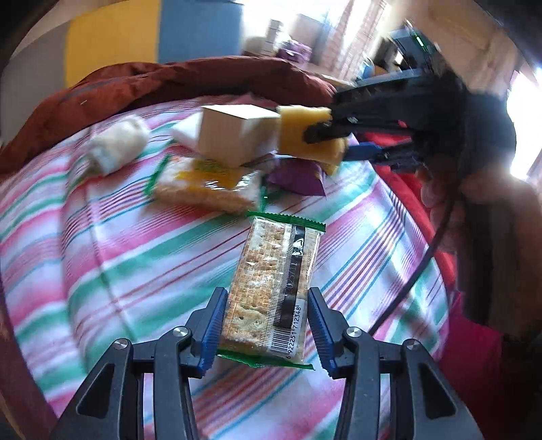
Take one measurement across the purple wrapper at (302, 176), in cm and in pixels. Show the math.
Actual span: about 5.2 cm
Edges: (271, 172), (322, 180)
Apparent span = sqrt((322 - 271)^2 + (180 - 172)^2) = 52 px
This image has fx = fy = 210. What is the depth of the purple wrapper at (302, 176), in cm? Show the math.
Depth = focal length * actual span / apparent span = 210 * 5.2 / 52 = 21.0 cm
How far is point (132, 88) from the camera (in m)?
0.227
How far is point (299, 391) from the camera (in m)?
0.106
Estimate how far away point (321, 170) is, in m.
0.201
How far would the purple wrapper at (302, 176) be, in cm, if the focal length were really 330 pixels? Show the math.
Depth = focal length * actual span / apparent span = 330 * 5.2 / 52 = 33.0 cm
